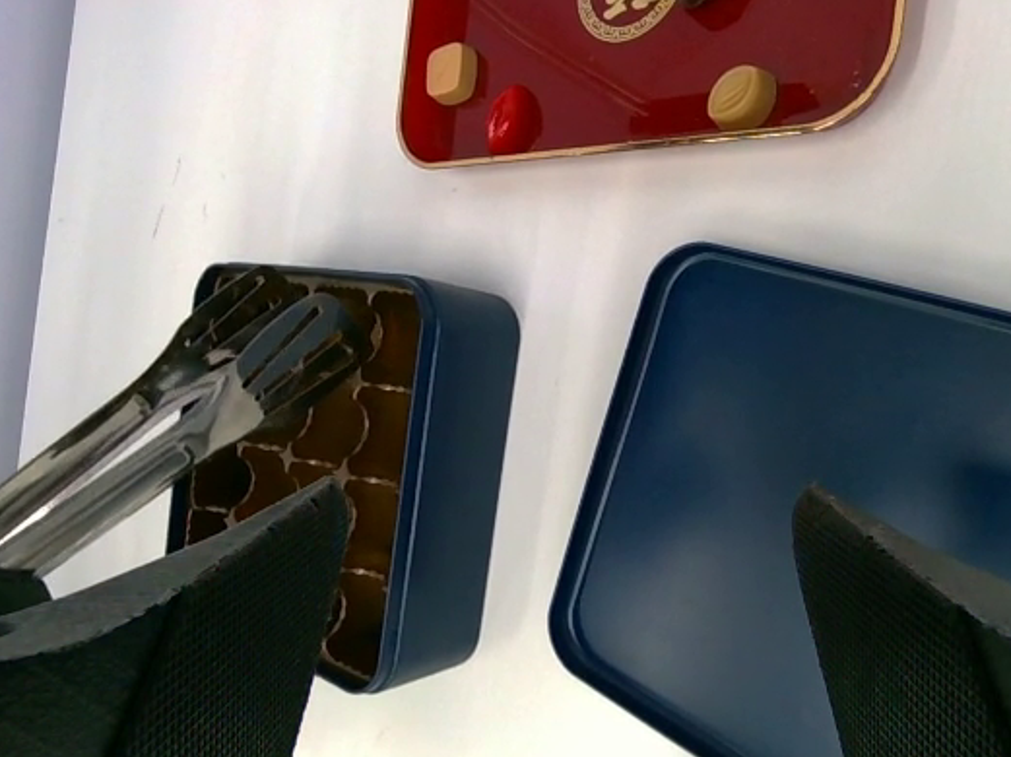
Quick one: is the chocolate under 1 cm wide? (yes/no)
no
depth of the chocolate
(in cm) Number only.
27.8
